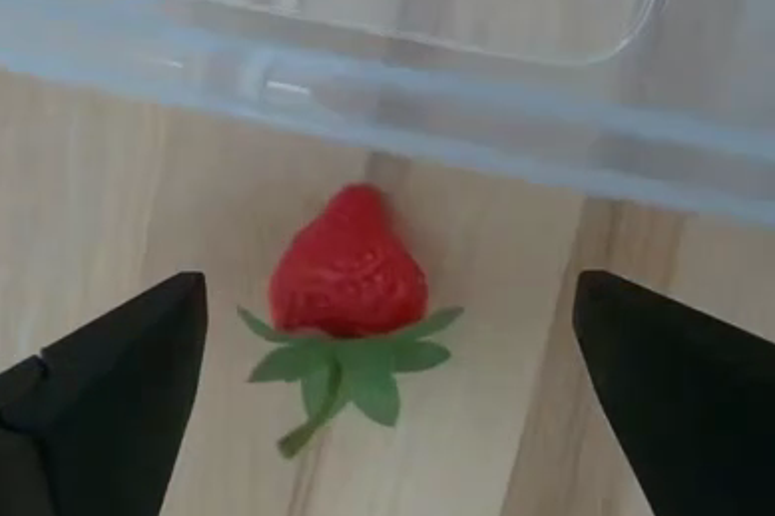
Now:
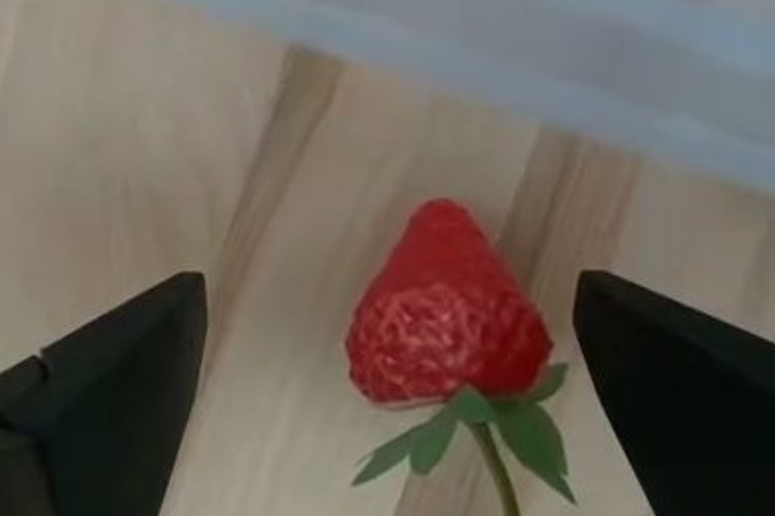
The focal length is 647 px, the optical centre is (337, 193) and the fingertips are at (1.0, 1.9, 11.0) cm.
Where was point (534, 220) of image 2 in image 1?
[597, 249]
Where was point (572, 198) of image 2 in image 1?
[627, 235]
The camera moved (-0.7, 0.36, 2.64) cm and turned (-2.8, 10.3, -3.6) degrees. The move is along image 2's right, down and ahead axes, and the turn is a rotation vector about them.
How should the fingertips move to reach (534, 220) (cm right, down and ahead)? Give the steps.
Match in image 1: (597, 249)
Lens distortion: small
Corrected for the turn = (597, 249) rotated by (2.8, -10.3, 3.6) degrees = (466, 227)
Shift in x = 466 - 534 = -68 px
Pixels from centre = 466 - 337 = 129 px
Depth = (focal length * move right - pixels from centre * move ahead) / shift = (647 * (-0.7) - 129 * 2.64) / (-68) = (-452.9 - 340.56) / (-68) = -793.46 / (-68) = 11.7 cm
Right of the camera = (x - centre x) * depth / focal length = (534 - 337) * 11.7 / 647 = 3.6 cm
Down from the camera = (y - centre y) * depth / focal length = (220 - 193) * 11.7 / 647 = 0.5 cm
Offset = (right, down, depth) - fingertips = (3.6, 0.5, 11.7) - (1.0, 1.9, 11.0) = (2.6, -1.4, 0.7) cm
Between the fingers? maybe
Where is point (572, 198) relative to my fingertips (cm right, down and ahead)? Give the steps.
Match in image 1: (627, 235)
Lens distortion: small
Corrected for the turn = (627, 235) rotated by (2.8, -10.3, 3.6) degrees = (494, 215)
Shift in x = 494 - 572 = -78 px
Pixels from centre = 494 - 337 = 157 px
Depth = (focal length * move right - pixels from centre * move ahead) / shift = (647 * (-0.7) - 157 * 2.64) / (-78) = (-452.9 - 414.48) / (-78) = -867.38 / (-78) = 11.1 cm
Right of the camera = (x - centre x) * depth / focal length = (572 - 337) * 11.1 / 647 = 4.0 cm
Down from the camera = (y - centre y) * depth / focal length = (198 - 193) * 11.1 / 647 = 0.1 cm
Offset = (right, down, depth) - fingertips = (4.0, 0.1, 11.1) - (1.0, 1.9, 11.0) = (3.0, -1.8, 0.1) cm
Between the fingers? maybe
